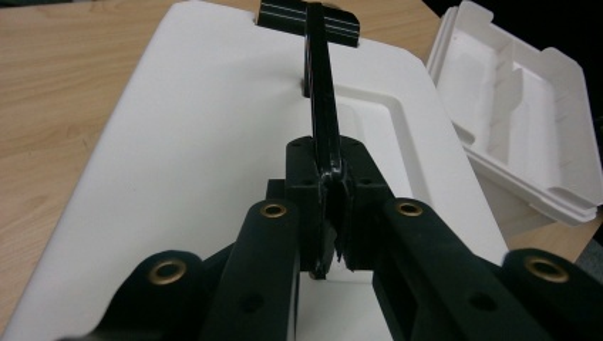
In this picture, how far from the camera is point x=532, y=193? 0.250 m.
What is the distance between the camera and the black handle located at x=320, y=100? 0.115 m.
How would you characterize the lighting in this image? Rather dim, with soft shadows.
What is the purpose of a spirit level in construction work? A spirit level indicates whether a surface is perfectly horizontal or vertical.
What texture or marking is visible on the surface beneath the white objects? The surface displays a light brown wood grain.
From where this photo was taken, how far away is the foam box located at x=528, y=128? 0.333 m.
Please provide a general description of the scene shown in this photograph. A black mechanical gripper extends over a large white panel with rounded corners, with a black strip at its far edge. The panel rests on a light wooden surface, and a white container with molded recesses sits to the right.
